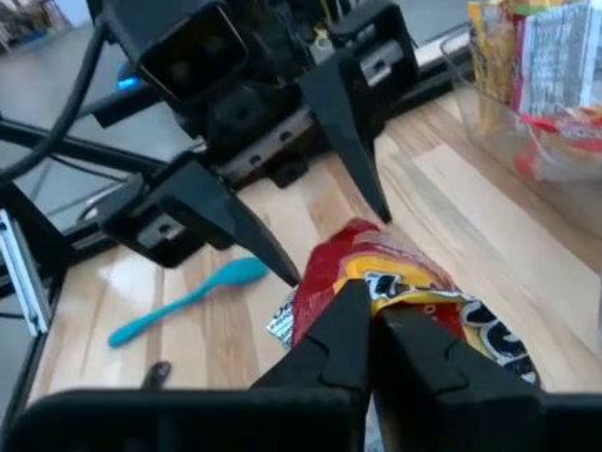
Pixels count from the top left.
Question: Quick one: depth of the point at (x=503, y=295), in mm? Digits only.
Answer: 331

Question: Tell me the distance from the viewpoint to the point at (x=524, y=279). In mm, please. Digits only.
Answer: 336

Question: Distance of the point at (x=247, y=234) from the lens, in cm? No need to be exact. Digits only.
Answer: 20

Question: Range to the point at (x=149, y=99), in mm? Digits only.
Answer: 988

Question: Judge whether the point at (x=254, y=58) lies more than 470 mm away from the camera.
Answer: no

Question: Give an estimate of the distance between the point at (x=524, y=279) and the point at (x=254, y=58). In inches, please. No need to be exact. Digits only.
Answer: 10

